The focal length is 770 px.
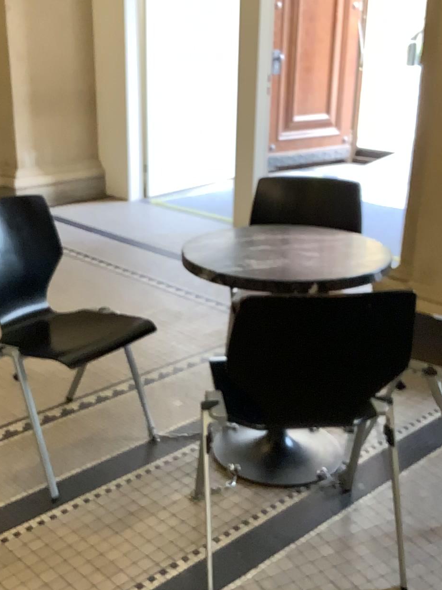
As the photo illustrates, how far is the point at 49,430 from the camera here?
2702 mm

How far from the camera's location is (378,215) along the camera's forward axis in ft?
11.0

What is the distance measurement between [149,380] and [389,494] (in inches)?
44.3

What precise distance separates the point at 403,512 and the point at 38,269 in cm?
144

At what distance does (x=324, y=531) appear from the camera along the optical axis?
2226 millimetres

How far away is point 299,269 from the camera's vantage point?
7.22ft

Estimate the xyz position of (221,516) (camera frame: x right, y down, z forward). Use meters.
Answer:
(0.00, 0.66, 2.28)

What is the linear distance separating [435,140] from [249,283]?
1.65 m

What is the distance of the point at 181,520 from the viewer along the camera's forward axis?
2261 millimetres

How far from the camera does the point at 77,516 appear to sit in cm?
227

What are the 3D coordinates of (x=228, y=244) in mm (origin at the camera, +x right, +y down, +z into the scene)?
(22, -161, 2449)

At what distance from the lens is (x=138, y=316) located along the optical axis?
3.78 meters

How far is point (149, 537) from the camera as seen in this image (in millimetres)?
2179

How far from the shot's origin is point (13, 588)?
1.96 metres

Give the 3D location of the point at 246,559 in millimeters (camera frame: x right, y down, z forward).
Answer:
(68, 722, 2103)
